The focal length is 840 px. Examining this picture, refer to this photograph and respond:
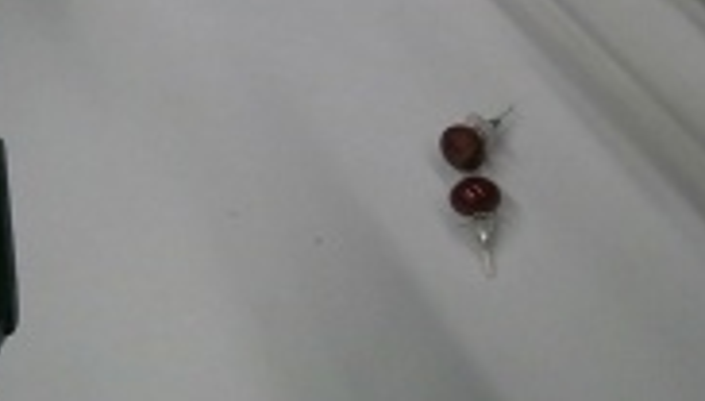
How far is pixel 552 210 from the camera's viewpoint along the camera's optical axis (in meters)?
0.190

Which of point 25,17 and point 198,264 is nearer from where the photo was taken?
point 198,264

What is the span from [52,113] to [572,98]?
136mm

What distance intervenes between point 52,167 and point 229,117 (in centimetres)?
4.9

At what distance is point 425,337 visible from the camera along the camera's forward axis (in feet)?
0.600

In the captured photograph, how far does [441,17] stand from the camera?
216mm

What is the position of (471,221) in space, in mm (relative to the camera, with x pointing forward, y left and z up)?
(191, -27, -4)

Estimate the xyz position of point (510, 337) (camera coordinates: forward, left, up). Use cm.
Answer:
(18.0, -3.3, -2.8)

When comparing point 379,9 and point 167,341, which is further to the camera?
point 379,9

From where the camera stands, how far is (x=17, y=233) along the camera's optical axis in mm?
210

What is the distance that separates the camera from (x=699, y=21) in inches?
8.00

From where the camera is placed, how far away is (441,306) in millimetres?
185

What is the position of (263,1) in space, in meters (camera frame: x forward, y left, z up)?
(0.229, 0.025, 0.055)

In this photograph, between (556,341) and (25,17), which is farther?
(25,17)

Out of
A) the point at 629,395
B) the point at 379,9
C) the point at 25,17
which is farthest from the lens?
the point at 25,17

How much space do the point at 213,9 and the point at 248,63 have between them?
2.3cm

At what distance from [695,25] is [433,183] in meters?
0.076

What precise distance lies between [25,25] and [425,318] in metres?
0.146

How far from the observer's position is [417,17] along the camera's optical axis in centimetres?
21.8

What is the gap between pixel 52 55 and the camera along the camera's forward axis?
0.233m

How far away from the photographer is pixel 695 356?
0.172 metres

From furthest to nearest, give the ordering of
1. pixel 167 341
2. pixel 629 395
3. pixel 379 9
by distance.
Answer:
pixel 379 9 → pixel 167 341 → pixel 629 395

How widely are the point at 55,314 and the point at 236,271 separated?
4.5 centimetres
